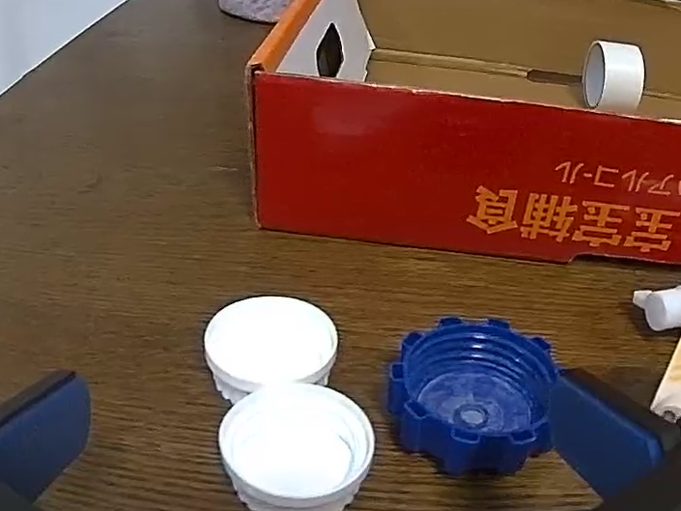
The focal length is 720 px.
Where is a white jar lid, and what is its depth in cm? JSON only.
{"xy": [263, 340], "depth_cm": 22.1}
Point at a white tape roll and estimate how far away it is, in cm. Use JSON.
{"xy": [616, 66], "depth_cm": 39.8}
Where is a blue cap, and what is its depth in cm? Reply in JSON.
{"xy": [467, 383], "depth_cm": 20.9}
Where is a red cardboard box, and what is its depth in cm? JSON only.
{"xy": [418, 109], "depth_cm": 26.0}
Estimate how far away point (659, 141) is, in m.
0.249
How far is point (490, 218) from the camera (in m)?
0.281
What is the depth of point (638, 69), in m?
0.398
